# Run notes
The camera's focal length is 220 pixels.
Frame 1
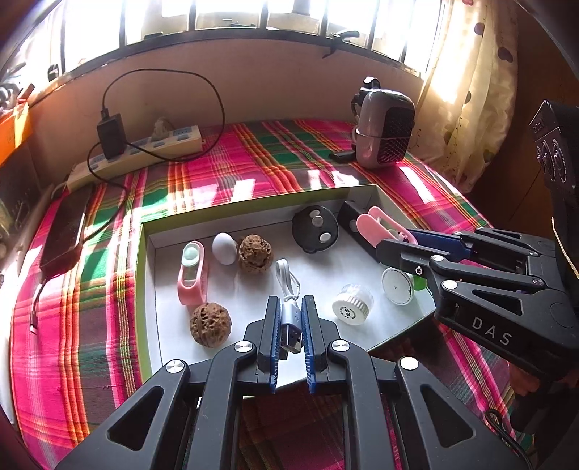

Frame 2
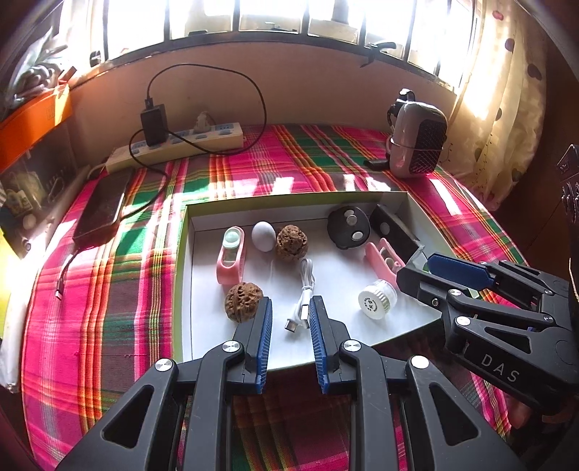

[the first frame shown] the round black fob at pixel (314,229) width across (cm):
4.1
